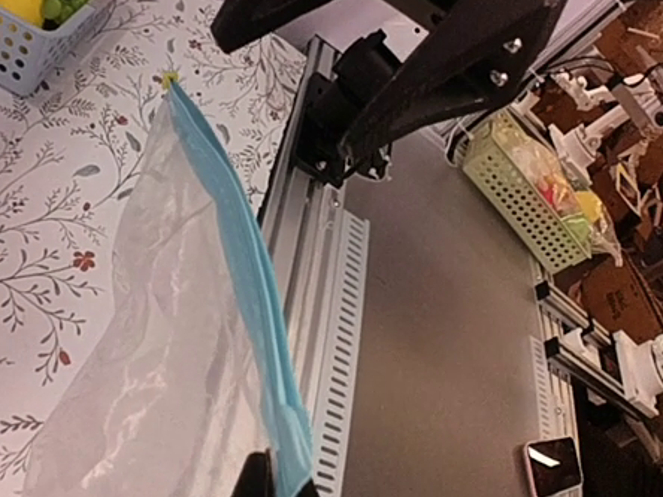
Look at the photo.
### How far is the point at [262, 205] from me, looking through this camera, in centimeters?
49.4cm

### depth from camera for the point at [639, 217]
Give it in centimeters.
346.7cm

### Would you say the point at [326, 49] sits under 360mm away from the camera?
no

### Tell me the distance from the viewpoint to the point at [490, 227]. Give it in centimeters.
80.9cm

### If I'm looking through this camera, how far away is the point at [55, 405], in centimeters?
28.3cm

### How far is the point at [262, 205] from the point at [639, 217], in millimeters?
3867mm

